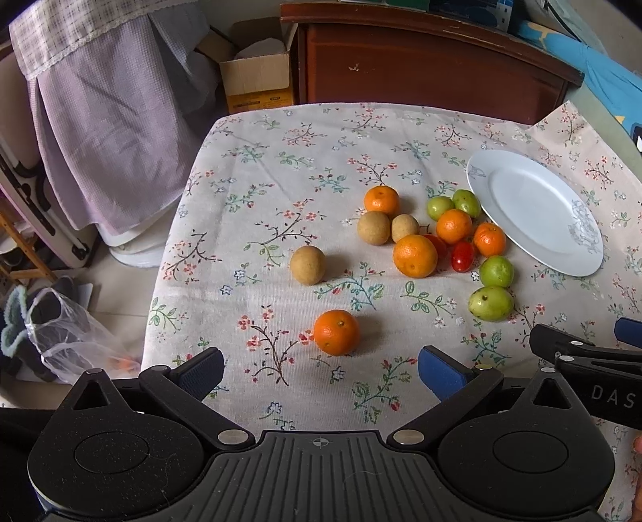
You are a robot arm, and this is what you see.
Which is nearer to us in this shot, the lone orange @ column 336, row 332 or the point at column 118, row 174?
The lone orange @ column 336, row 332.

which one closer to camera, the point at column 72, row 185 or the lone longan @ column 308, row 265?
The lone longan @ column 308, row 265.

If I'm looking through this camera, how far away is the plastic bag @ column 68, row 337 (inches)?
Approx. 15 in.

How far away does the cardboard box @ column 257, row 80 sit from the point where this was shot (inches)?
Approx. 17 in.

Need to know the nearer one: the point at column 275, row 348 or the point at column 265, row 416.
The point at column 265, row 416.

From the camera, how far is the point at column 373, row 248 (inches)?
Approx. 10 in.

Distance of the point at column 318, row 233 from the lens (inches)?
Approx. 10 in.

